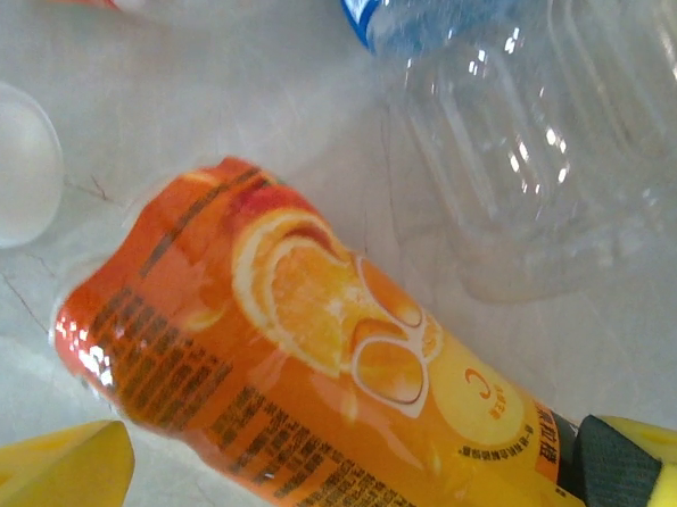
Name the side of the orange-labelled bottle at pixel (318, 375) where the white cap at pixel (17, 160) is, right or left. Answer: Left.
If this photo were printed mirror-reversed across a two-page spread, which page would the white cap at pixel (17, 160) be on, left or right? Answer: Right.
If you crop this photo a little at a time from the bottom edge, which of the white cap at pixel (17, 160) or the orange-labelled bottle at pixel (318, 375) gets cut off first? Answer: The orange-labelled bottle.
